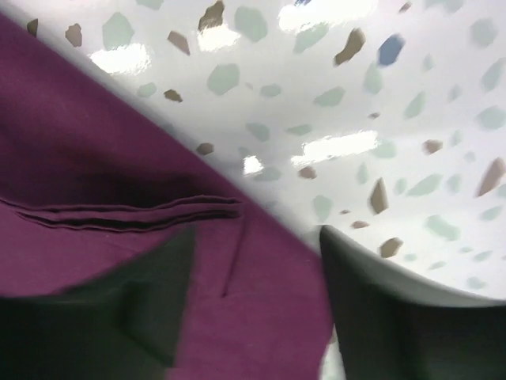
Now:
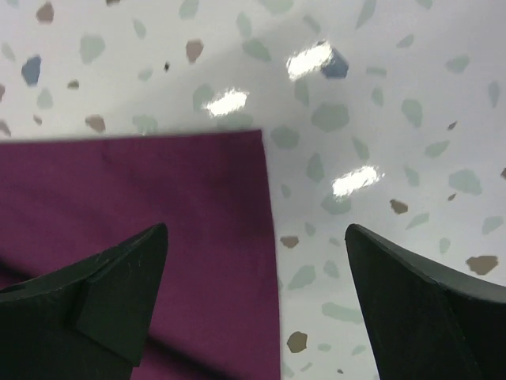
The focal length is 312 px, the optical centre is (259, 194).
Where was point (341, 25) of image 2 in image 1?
out of view
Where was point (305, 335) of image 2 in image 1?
[399, 242]
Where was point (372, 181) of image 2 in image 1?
out of view
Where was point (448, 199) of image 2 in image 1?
out of view
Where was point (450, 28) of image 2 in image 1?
out of view
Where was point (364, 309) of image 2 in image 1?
on the gripper
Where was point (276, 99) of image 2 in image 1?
out of view
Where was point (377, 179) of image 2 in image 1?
out of view
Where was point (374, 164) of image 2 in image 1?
out of view
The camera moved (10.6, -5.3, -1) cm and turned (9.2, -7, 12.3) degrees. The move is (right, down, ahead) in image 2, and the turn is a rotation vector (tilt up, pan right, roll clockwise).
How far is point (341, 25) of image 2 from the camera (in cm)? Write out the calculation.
In image 1: out of view, so can't triangulate
Depth: about 15.3 cm
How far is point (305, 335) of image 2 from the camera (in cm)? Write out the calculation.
In image 1: (399, 242)
Lens distortion: small
Without the rotation = (399, 242) rotated by (-9.2, 7, -12.3) degrees = (467, 261)
Disparity in x = 467 - 305 = 162 px
Pixels from centre = 467 - 259 = 208 px
Depth = (focal length * move right - pixels from centre * move ahead) / disparity = (312 * 10.6 - 208 * (-1)) / 162 = (3307.2 - (-208)) / 162 = 3515.2 / 162 = 21.7 cm
